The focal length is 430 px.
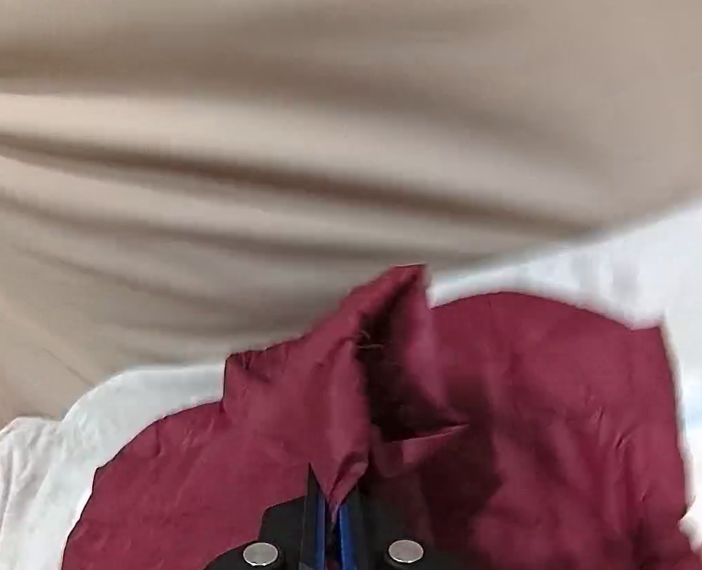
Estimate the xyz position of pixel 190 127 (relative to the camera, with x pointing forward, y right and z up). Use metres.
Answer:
(0.296, -0.119, 0.126)

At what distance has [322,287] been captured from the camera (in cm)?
38.9

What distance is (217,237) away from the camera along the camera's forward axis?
0.36 metres

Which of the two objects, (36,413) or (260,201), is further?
(36,413)

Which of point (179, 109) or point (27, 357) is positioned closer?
point (179, 109)

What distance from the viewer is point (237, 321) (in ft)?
1.42

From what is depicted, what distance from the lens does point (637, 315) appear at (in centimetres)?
24.1

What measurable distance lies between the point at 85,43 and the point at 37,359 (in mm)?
484

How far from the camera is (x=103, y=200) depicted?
0.34 m

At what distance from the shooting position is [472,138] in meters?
0.28

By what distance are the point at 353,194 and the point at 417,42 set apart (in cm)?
12.8

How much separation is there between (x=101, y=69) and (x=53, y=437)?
2.176ft

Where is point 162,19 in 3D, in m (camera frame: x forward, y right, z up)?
(0.238, -0.126, 0.196)

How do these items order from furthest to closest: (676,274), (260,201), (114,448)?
(114,448) → (260,201) → (676,274)

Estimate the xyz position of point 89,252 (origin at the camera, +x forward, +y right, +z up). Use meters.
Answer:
(0.387, -0.271, 0.045)

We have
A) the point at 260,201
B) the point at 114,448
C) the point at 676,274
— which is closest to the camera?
the point at 676,274

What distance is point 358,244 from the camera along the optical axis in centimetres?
35.6

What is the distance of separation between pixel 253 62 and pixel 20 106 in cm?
22.2

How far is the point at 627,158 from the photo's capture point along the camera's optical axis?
0.27 meters

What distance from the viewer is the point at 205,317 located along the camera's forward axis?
432 millimetres

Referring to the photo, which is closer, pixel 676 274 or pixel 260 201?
pixel 676 274

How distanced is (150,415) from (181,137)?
355mm

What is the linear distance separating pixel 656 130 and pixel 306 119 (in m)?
0.26
